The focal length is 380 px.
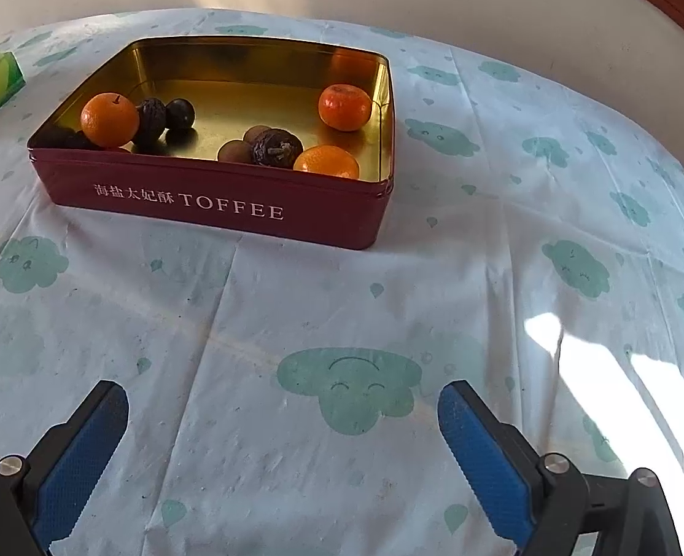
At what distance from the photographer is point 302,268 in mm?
209

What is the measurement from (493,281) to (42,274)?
0.280m

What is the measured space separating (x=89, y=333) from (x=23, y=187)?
0.524ft

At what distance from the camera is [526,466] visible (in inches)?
2.73

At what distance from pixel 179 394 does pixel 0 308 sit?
0.445 feet

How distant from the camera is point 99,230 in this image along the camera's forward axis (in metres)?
0.202

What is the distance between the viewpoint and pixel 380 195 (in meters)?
0.191

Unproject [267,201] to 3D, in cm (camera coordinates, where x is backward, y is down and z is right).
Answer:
(-19.5, -4.1, -3.9)

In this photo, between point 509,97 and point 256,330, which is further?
point 509,97

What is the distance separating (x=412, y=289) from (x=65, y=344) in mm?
195

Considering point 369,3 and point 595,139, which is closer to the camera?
point 595,139

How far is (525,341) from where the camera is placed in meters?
0.205

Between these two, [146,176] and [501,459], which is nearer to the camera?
[501,459]

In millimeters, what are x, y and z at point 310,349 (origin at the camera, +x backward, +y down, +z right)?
(-184, 35, -15)

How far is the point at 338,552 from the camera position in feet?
0.436

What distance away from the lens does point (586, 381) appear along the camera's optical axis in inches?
7.73

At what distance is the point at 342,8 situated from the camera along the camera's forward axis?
1.674 ft

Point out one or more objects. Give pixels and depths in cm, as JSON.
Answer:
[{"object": "cloud-print desk", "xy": [287, 320], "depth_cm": 19.1}]
